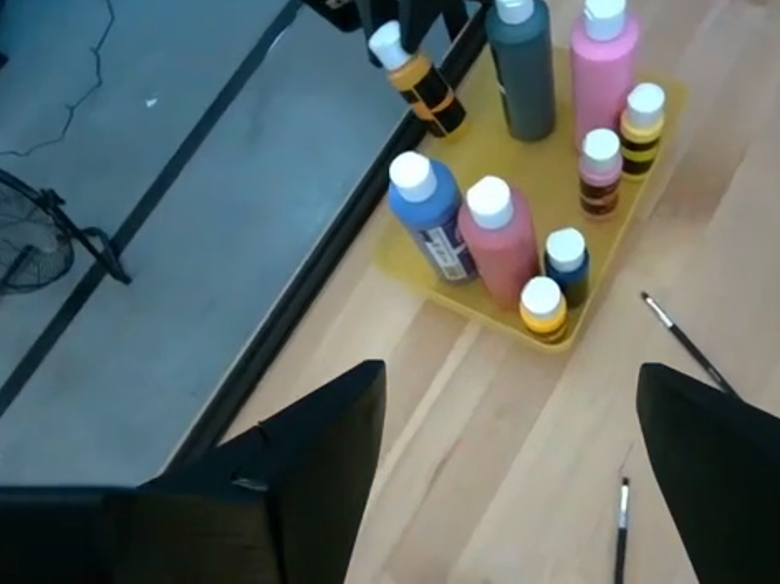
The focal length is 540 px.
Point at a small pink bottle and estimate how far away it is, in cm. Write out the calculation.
Position in the image: (494, 214)
Endpoints: (472, 255), (531, 228)
Span in the image = sqrt((531 - 472)^2 + (255 - 228)^2) = 65 px
True span: about 4.3 cm
Depth = focal length * true span / span in the image = 540 * 4.3 / 65 = 35.7 cm
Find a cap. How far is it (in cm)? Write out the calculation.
Position in the image: (413, 177)
Endpoints: (395, 158), (432, 195)
Span in the image = sqrt((432 - 395)^2 + (195 - 158)^2) = 52 px
True span: about 3.3 cm
Depth = focal length * true span / span in the image = 540 * 3.3 / 52 = 34.3 cm
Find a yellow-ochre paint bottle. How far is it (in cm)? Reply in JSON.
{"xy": [645, 106], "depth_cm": 40.5}
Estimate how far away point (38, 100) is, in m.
2.014
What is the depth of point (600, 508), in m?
0.410
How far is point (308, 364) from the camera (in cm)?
50.0
